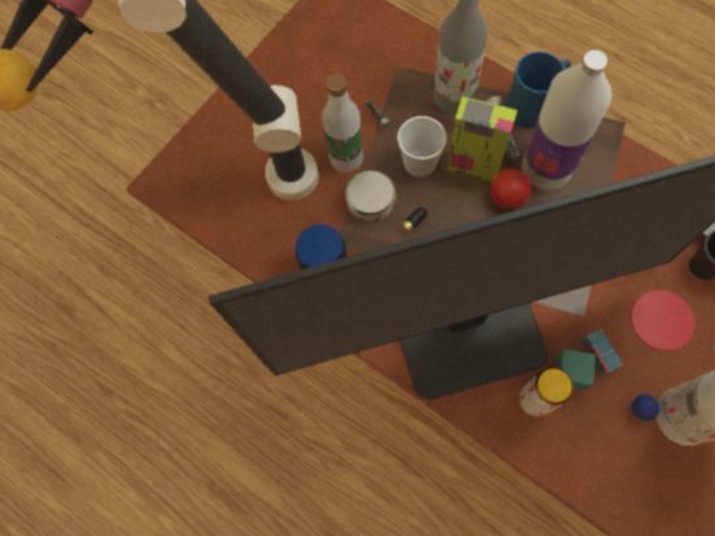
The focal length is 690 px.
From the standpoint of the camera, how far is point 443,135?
1.138 m

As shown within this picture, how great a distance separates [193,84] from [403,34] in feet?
3.514

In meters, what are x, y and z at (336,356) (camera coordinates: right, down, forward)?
(-0.030, 0.126, 0.984)

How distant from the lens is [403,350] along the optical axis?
3.610 feet

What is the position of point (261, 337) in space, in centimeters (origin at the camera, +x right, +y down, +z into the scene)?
(-10.9, 7.8, 78.9)

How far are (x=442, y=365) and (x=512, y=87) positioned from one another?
0.489 metres

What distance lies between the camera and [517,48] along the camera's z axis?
7.123ft

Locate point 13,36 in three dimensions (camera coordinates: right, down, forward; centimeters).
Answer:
(-43.3, -29.2, 87.7)

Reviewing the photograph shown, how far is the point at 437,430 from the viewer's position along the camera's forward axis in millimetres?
1800

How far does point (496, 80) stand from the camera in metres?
1.265

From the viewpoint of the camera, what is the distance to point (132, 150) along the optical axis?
6.941 feet

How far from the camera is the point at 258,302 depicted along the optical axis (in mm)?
674

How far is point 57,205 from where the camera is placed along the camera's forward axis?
6.783 feet

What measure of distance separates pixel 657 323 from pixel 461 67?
518mm

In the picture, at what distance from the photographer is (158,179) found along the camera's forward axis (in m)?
1.232

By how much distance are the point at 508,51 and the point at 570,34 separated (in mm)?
211
